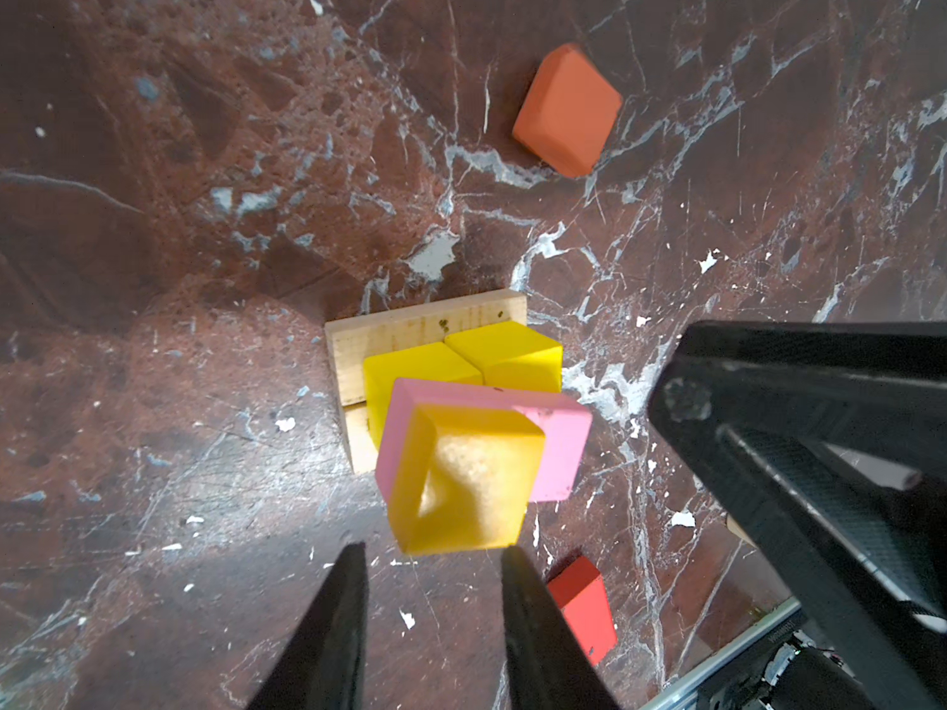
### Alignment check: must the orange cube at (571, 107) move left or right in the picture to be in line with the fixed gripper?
left

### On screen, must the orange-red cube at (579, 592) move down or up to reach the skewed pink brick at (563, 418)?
up

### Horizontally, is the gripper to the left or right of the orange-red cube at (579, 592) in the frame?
left

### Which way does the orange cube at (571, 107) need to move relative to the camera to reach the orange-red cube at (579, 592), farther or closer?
farther

